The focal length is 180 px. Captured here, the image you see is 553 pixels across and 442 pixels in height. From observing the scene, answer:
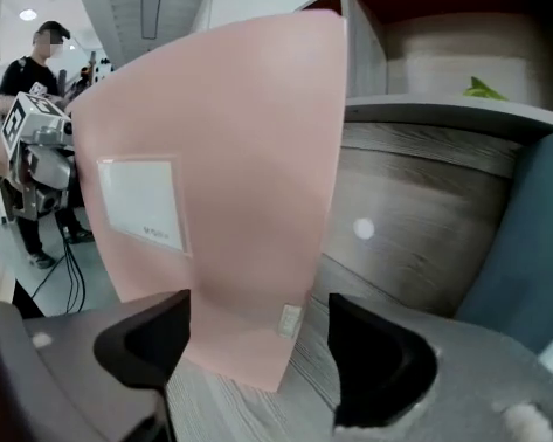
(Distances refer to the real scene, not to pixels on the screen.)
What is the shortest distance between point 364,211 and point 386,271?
0.137 m

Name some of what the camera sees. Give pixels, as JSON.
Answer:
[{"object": "blue-grey flat panel", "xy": [539, 243]}, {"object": "green sprig", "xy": [486, 90]}, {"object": "worktop", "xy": [233, 420]}]

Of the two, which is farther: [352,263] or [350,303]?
[352,263]

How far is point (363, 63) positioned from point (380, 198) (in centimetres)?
28.5

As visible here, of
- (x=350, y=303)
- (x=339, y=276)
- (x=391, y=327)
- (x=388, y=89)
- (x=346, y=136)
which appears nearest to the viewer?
(x=391, y=327)

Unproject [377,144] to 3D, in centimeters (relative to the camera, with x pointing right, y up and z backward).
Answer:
(19.2, 14.0, -29.6)

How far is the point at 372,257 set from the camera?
0.366m

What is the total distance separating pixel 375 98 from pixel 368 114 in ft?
0.223

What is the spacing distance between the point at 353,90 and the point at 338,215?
0.285 m

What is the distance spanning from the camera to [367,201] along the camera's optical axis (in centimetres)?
35.4

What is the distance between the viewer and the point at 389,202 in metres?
0.317

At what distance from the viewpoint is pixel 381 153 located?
307 mm

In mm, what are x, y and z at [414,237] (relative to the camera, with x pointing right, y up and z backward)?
(256, -34, -289)

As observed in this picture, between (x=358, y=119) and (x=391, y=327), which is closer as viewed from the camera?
(x=391, y=327)

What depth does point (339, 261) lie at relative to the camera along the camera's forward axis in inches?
17.31

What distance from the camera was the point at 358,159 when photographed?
0.349 metres

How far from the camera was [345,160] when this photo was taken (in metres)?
0.374

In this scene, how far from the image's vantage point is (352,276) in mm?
400
